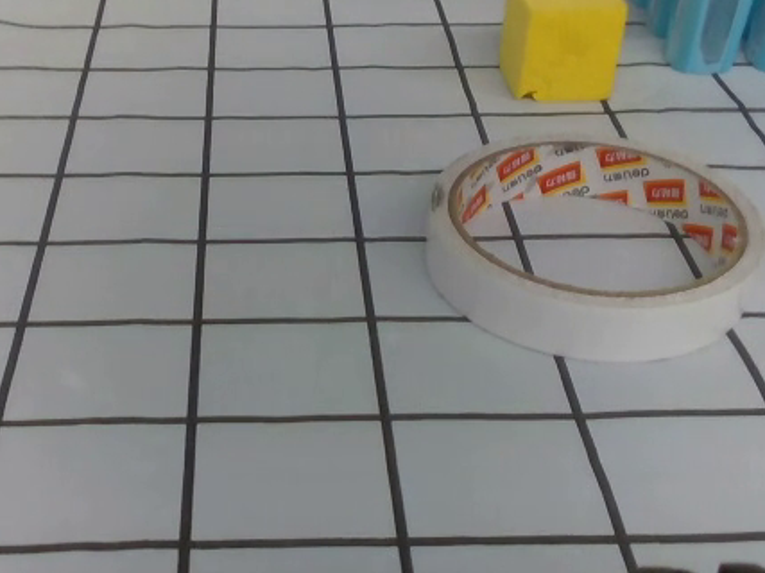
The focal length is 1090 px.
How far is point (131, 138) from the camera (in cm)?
40.5
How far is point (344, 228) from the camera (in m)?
0.356
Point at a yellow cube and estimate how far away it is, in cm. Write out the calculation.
Location: (565, 18)
Edges: (502, 35), (622, 35)
Size in pixels = 622 − 502 = 120 px
Actual size ≈ 4.7 cm
Distance = focal length × actual size ÷ size in pixels = 1090 × 4.7 ÷ 120 = 42.7 cm
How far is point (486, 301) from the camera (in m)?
0.307
